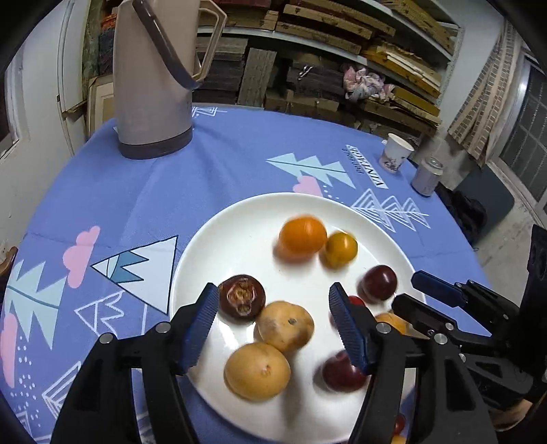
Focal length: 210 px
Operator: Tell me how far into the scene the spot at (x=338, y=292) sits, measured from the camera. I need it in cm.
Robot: Roughly 10.7 centimetres
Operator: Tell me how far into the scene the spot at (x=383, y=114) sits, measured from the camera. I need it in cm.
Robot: Roughly 109.2 centimetres
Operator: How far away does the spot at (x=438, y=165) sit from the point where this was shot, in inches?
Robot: Roughly 14.6 inches
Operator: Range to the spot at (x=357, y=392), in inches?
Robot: Roughly 5.5 inches
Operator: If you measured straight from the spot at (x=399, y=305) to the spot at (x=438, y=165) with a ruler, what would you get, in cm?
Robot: Roughly 43.8 centimetres
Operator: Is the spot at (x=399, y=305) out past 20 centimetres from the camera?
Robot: No
